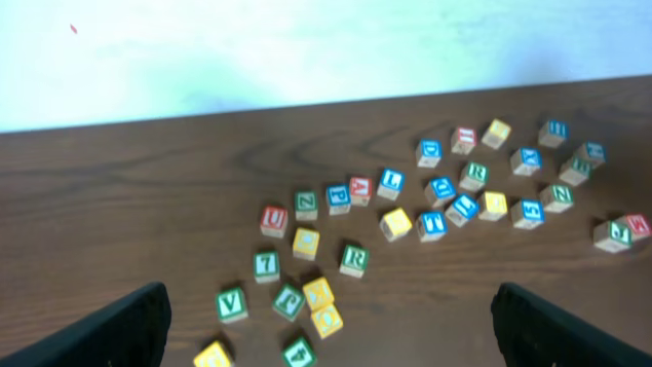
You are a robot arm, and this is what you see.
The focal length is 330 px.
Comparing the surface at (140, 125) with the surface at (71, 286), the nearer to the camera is the surface at (71, 286).
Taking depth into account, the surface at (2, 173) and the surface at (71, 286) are 9 in apart.
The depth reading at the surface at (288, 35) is 18 in.
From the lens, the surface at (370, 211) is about 19 in away.
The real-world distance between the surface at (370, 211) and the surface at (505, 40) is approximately 14 in.
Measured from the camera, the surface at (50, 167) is 20 in away.
